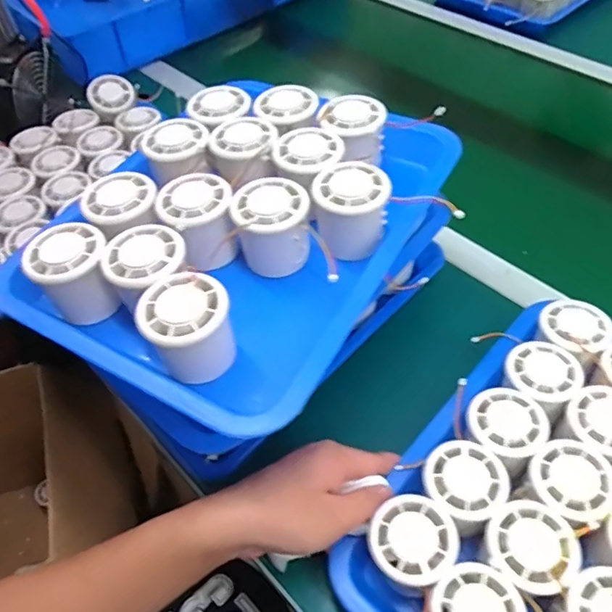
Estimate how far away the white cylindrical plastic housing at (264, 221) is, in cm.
41.3
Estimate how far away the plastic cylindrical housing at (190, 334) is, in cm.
35.2
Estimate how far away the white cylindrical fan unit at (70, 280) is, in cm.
39.1
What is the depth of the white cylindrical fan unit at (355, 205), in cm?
41.6
